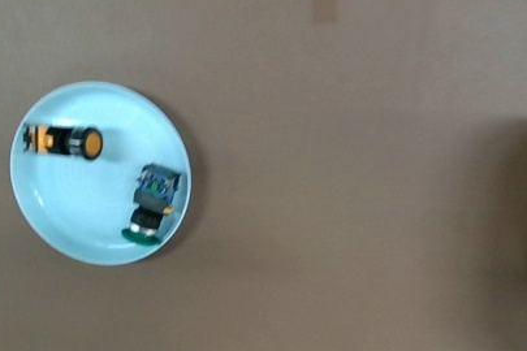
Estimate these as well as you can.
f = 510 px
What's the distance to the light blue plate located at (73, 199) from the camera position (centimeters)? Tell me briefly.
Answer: 52.7 cm.
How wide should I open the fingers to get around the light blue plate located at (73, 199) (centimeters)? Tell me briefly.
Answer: roughly 18.3 cm
